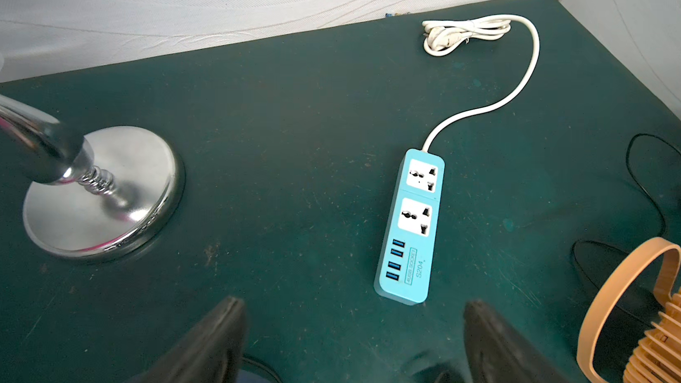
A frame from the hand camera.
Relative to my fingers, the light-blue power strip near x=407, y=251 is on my right.
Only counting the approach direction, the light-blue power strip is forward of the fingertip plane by 6 inches.
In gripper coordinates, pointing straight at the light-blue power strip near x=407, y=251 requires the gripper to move down.
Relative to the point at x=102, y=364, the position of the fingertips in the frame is higher.
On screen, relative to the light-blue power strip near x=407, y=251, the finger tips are lower.
